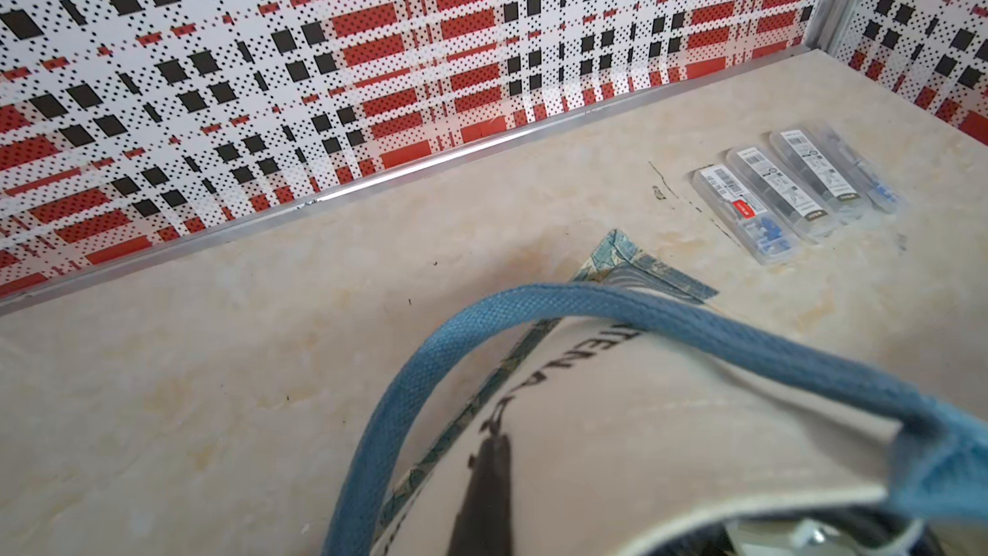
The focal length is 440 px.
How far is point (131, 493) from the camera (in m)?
0.353
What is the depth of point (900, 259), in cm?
43.0
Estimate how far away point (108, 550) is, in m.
0.329
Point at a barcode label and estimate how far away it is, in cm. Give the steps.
Location: (795, 195)
Edges: (744, 149), (818, 217)
Size in pixels = √((818 − 744)² + (217 − 149)²) = 100 px
Physical size ≈ 10.7 cm
Distance from the camera = focal length × physical size / size in pixels = 440 × 10.7 / 100 = 47.1 cm
